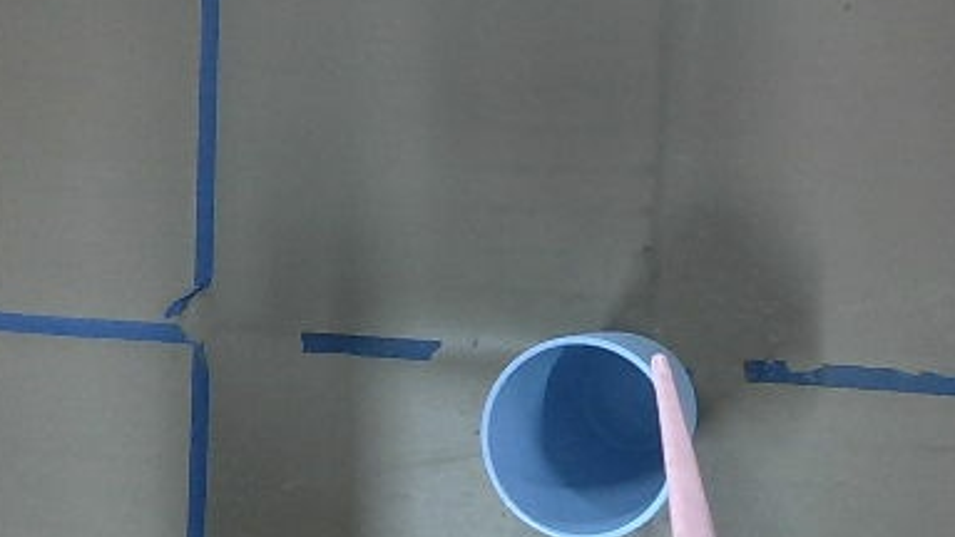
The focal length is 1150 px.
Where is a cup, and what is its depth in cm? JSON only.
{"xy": [573, 443], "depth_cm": 51.4}
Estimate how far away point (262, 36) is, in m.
0.577
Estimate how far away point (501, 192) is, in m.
0.551
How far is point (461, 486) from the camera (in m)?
0.558
